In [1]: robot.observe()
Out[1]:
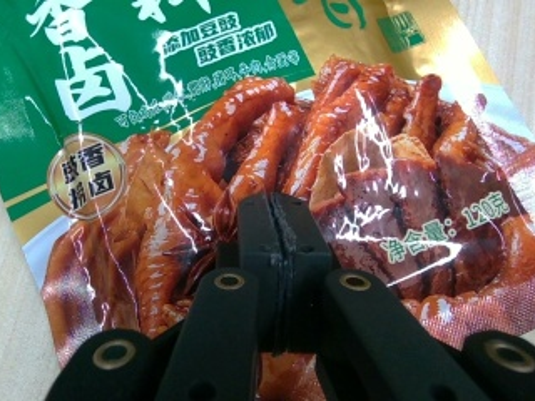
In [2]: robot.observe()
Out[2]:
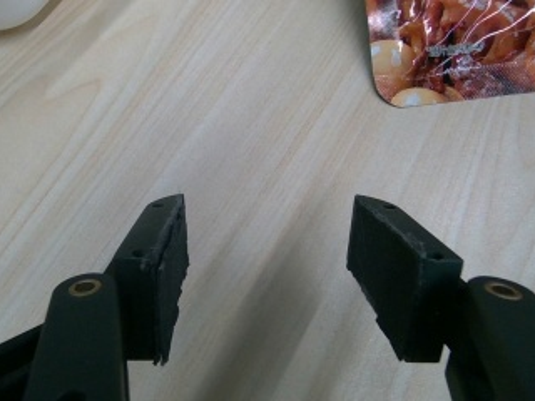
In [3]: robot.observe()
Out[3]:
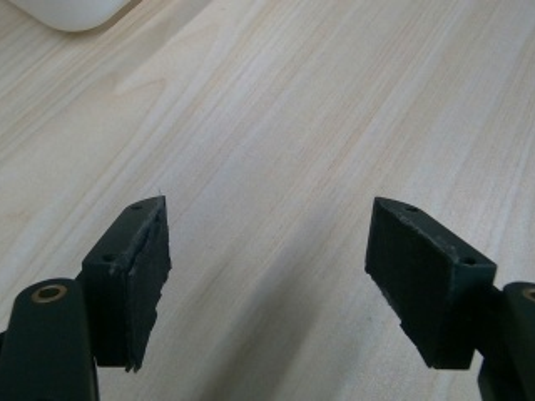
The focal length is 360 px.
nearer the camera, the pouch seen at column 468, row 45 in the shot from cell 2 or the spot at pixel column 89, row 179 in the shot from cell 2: the spot at pixel column 89, row 179 in the shot from cell 2
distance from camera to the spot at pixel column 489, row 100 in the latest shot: 0.171 m
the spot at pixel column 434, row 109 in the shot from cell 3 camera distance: 0.167 m
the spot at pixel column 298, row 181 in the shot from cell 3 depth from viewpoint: 0.149 m
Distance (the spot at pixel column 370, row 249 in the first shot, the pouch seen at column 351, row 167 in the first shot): 0.025 m
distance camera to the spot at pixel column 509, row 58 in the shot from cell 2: 0.160 m
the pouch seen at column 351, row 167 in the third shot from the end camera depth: 0.111 m
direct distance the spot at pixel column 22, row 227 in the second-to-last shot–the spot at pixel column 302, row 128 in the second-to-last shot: 0.113 m
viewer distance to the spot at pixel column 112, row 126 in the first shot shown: 0.106 m
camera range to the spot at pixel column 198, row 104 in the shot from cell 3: 0.160 m
